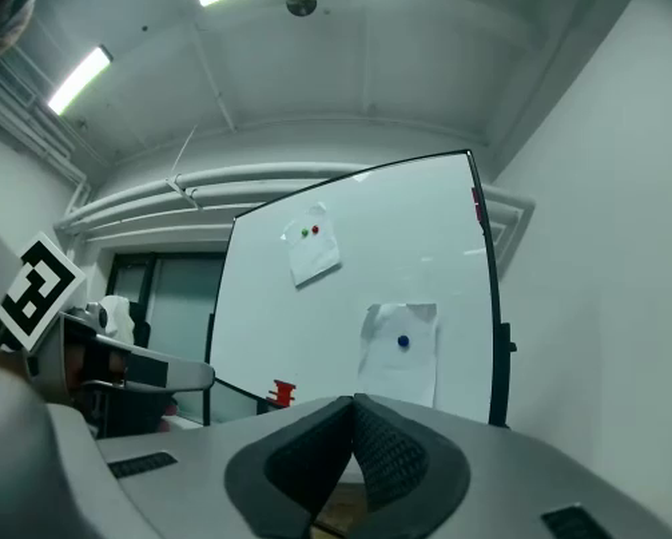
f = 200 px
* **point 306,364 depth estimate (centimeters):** 60
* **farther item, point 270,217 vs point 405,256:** point 270,217
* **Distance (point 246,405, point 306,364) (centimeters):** 138
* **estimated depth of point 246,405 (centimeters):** 144
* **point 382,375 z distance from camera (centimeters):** 47
